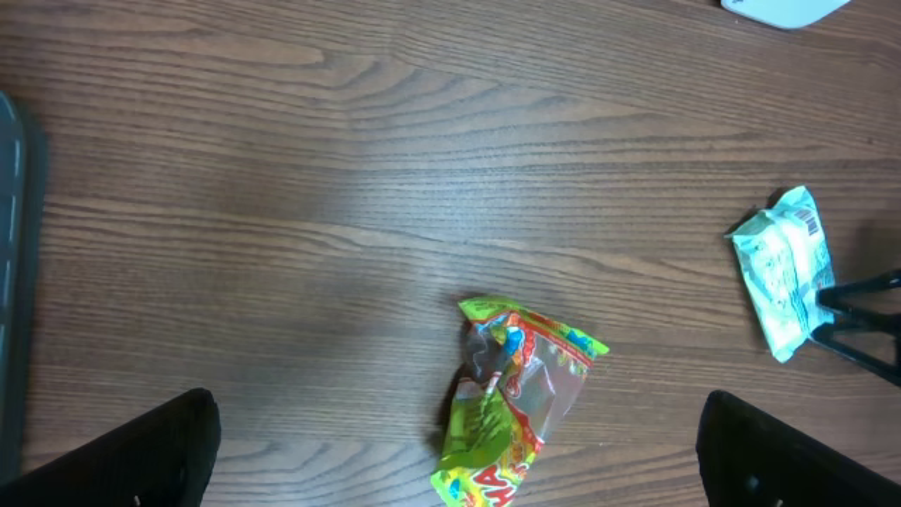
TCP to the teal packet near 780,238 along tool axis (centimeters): 28
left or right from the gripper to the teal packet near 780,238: right
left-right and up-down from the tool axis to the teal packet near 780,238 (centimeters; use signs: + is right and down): [28, 8]
